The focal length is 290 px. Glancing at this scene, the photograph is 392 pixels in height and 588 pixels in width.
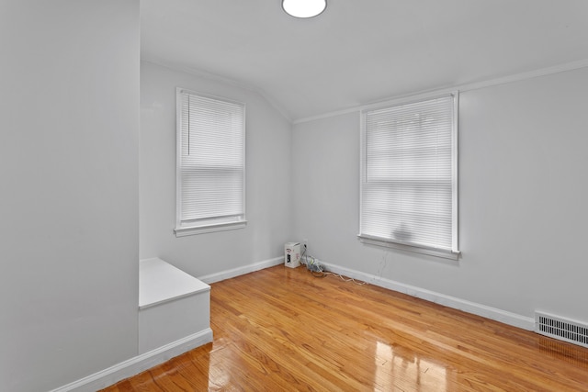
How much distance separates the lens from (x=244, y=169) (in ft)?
12.9

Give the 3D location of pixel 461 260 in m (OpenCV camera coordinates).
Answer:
(1.71, 0.66, 2.93)

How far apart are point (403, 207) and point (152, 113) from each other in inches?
119

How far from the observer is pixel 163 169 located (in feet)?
10.6

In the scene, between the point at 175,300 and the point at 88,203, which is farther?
the point at 175,300

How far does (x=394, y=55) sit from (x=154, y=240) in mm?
3138

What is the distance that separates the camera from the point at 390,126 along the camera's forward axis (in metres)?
3.44

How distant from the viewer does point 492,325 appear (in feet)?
8.57

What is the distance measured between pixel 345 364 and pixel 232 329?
1024 mm

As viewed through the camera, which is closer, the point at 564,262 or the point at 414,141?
the point at 564,262

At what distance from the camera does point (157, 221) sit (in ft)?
10.4

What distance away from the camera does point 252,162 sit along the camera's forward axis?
4.06 meters

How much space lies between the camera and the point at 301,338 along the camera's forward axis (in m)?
2.38

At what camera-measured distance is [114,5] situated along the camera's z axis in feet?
5.91

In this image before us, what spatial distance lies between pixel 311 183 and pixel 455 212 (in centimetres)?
199

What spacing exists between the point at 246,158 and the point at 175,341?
2.46 metres

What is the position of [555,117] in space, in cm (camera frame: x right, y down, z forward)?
(219, -65, 240)

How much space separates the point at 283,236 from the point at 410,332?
7.94 ft

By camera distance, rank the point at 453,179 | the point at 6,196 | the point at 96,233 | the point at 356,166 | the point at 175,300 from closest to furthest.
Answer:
the point at 6,196 → the point at 96,233 → the point at 175,300 → the point at 453,179 → the point at 356,166

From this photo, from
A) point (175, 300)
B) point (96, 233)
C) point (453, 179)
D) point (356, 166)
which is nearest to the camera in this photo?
point (96, 233)

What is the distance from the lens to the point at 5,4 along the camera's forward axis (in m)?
1.48

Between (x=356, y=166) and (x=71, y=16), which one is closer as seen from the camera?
(x=71, y=16)

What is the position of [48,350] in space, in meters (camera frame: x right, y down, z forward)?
(-1.39, 0.87, 1.63)
